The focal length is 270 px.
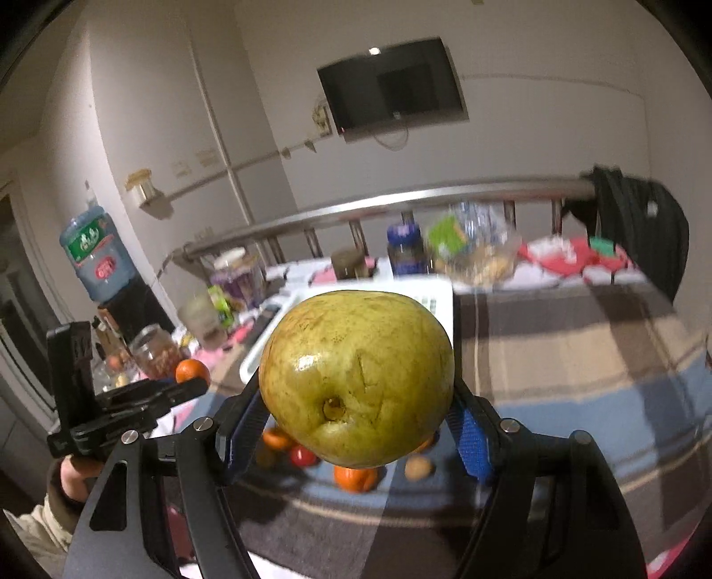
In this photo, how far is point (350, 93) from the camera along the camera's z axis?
127.0cm

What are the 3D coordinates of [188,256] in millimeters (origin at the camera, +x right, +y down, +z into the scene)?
(-672, -167, 960)

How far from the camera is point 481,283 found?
1.552ft

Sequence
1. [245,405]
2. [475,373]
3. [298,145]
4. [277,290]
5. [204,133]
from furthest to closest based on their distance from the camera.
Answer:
[298,145]
[204,133]
[277,290]
[475,373]
[245,405]

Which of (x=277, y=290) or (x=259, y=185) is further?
(x=259, y=185)

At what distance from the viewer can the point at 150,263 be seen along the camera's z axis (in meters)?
0.89

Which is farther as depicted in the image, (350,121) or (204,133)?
(350,121)

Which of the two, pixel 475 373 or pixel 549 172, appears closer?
pixel 475 373

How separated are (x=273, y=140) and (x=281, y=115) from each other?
0.19m

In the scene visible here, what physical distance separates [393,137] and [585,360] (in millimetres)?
1583

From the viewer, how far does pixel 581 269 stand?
1.379ft

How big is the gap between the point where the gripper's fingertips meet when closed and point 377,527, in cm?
20.5

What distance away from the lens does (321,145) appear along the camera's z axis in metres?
1.60

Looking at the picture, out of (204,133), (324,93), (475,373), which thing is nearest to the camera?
(475,373)

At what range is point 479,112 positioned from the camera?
1186mm

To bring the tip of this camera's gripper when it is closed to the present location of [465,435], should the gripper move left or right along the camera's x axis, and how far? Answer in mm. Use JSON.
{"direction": "right", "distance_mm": 36}

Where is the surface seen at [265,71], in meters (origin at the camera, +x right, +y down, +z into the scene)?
(-0.595, -1.532, 1.308)

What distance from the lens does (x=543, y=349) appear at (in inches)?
12.36

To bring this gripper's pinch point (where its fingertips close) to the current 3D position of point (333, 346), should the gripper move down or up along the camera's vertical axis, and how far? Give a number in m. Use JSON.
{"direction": "up", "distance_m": 0.024}

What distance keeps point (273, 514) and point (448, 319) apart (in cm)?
35.0

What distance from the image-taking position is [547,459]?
0.05m

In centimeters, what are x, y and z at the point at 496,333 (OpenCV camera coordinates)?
(21.6, 5.4, 37.1)

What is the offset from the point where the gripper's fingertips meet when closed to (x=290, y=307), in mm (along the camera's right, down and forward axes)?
(-128, -16, 408)

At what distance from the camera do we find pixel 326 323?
73mm

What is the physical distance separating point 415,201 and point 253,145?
134.7 cm

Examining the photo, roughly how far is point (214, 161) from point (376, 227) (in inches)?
43.48

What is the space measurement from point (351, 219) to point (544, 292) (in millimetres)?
503
